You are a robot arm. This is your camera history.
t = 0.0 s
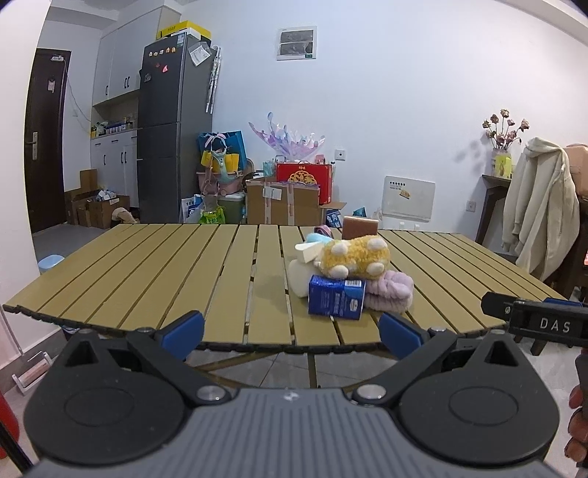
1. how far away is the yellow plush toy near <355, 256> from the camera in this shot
approximately 1.1 ft
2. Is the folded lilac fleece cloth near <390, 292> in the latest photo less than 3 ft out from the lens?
yes
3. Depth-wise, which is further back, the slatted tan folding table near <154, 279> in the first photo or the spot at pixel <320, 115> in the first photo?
the spot at pixel <320, 115> in the first photo
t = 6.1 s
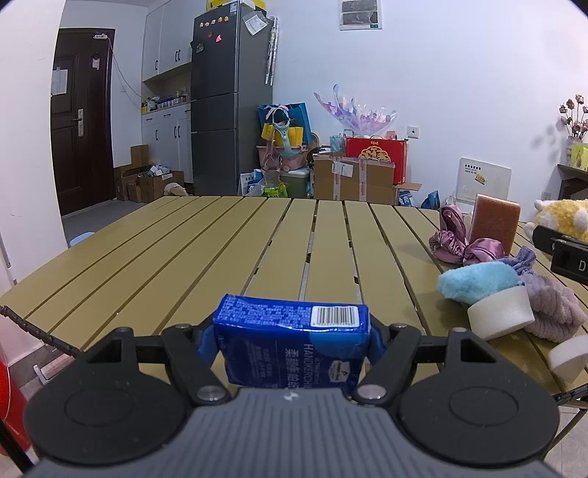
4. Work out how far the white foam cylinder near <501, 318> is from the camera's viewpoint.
approximately 0.6 ft
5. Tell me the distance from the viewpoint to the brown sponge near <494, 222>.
approximately 1.0 ft
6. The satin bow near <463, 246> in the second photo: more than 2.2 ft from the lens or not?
no
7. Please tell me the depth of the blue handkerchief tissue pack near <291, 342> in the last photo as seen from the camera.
approximately 0.3 ft
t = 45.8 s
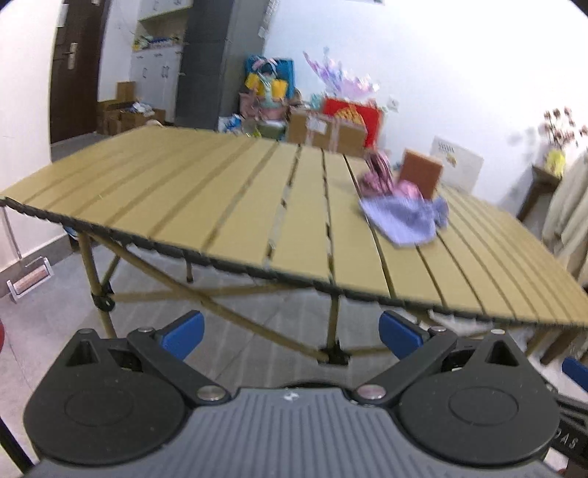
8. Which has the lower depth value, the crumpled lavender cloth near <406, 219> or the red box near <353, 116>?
the crumpled lavender cloth
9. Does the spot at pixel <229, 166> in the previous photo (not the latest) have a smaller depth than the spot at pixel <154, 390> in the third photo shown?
no
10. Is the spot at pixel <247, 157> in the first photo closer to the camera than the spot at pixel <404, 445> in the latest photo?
no
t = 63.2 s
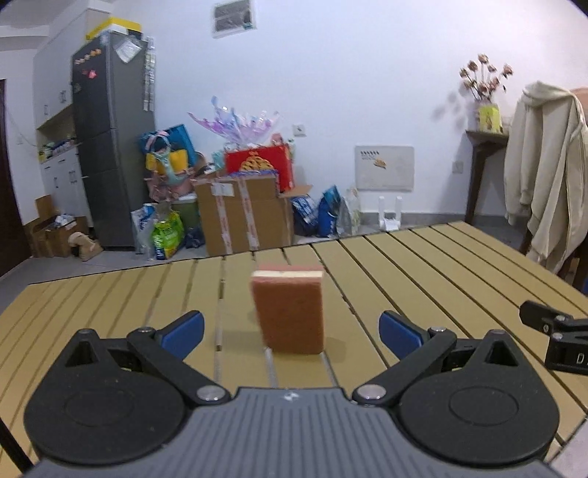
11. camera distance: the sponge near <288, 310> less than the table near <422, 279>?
yes
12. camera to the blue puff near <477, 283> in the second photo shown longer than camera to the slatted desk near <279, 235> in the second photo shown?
no
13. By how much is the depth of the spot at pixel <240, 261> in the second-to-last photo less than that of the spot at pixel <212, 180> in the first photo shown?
6.2 ft
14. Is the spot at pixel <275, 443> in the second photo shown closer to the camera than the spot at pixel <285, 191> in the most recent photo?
yes
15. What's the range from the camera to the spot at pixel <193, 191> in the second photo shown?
approximately 7.6 ft
